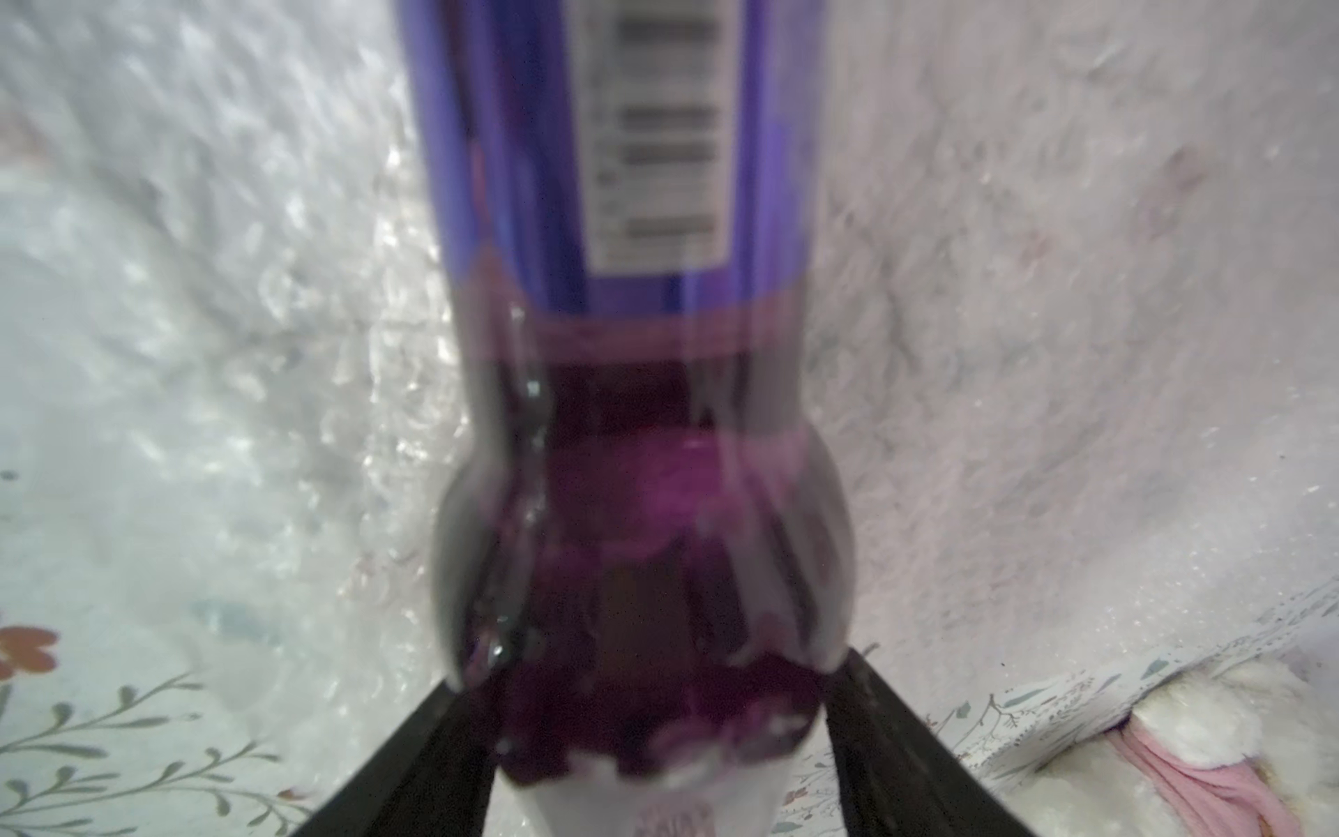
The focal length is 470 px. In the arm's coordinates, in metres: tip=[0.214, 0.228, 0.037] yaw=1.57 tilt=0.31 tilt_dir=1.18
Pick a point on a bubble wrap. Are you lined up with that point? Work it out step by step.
Bubble wrap: at (1071, 385)
Spot straight below the gripper: (638, 571)
Error right in the image: about 0.110 m
Error up in the image: about 0.035 m
Image right, in the arm's axes = (cos(yaw), sin(yaw)) = (cos(1.57), sin(1.57)) = (0.001, 1.000)
Image up, in the arm's axes = (-sin(yaw), cos(yaw)) = (-1.000, 0.001)
Move = error right * image right + error up * image up = 0.110 * (0.001, 1.000) + 0.035 * (-1.000, 0.001) = (-0.035, 0.110) m
Target = tip + move = (0.214, 0.228) + (-0.035, 0.110) = (0.179, 0.338) m
Distance to move = sqrt((-0.035)^2 + 0.110^2) = 0.115 m
Lined up (within 0.02 m)? 0.115 >= 0.02, so no
